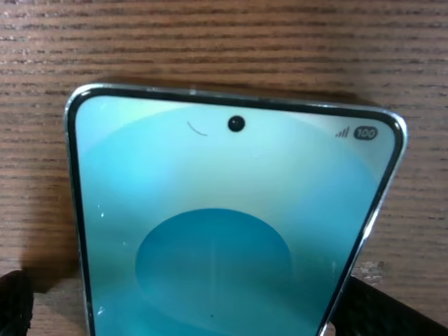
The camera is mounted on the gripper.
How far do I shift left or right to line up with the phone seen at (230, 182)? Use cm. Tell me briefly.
From here, 1 centimeter right.

